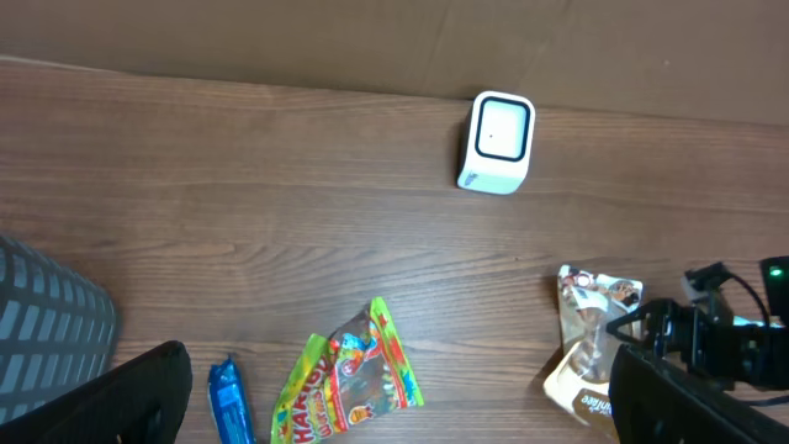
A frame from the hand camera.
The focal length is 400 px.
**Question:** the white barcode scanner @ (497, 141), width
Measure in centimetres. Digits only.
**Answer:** 9.4

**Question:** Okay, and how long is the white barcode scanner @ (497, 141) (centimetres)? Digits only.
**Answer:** 14.0

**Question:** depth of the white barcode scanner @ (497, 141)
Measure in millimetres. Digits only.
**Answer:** 550

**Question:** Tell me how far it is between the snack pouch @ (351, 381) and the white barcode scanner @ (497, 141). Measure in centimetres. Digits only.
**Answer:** 36.0

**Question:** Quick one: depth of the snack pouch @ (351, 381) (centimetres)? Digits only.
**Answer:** 44.5

